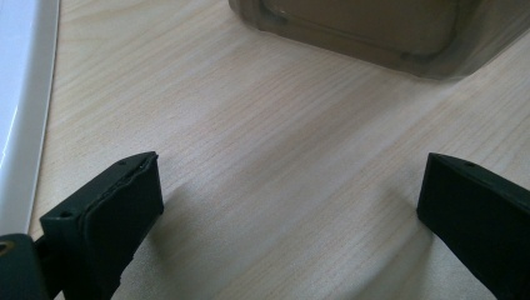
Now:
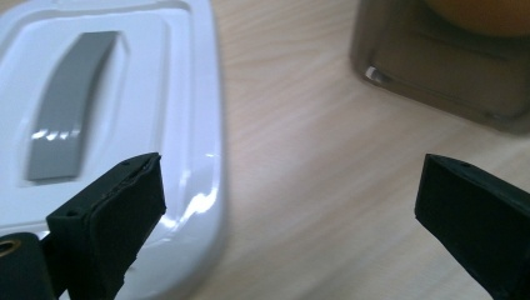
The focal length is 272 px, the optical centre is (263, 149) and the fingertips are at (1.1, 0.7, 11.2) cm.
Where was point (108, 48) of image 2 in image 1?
out of view
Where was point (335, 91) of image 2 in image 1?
[210, 43]
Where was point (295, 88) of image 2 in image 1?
[157, 43]
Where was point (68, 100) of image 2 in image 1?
out of view
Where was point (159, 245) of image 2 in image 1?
out of view
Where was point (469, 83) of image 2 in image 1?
[384, 16]
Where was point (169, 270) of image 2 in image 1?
out of view
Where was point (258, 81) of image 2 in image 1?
[105, 40]
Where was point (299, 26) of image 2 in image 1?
out of view
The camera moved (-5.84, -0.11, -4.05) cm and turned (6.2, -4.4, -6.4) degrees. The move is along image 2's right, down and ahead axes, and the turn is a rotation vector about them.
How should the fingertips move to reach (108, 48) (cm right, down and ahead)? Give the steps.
Same point in image 1: out of view, so can't triangulate
Estimated depth ≈ 18.9 cm
Right of the camera ≈ -10.9 cm
Down from the camera ≈ -7.1 cm
From the fingertips = (right, down, depth) − fingertips = (-10.9, -7.1, 18.9) − (1.1, 0.7, 11.2) = (-12.0, -7.8, 7.7) cm
Is that point where the fingertips would close? no
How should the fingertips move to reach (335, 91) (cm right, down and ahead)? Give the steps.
Same point in image 1: (210, 43)
Lens distortion: small
With the camera's turn undone = (210, 43) rotated by (-6.2, 4.4, 6.4) degrees = (243, 73)
Disparity in x = 243 − 335 = -92 px
Pixels from centre = 243 − 263 = -20 px
Depth = (focal length × move right − pixels from centre × move ahead) / disparity = (272 × (-5.84) − (-20) × (-4.05)) / (-92) = (-1588.48 − 81) / (-92) = -1669.48 / (-92) = 18.1 cm
Right of the camera = (x − centre x) × depth / focal length = (335 − 263) × 18.1 / 272 = 4.8 cm
Down from the camera = (y − centre y) × depth / focal length = (91 − 149) × 18.1 / 272 = -3.9 cm
From the fingertips = (right, down, depth) − fingertips = (4.8, -3.9, 18.1) − (1.1, 0.7, 11.2) = (3.7, -4.6, 6.9) cm
Is that point where the fingertips would close? no
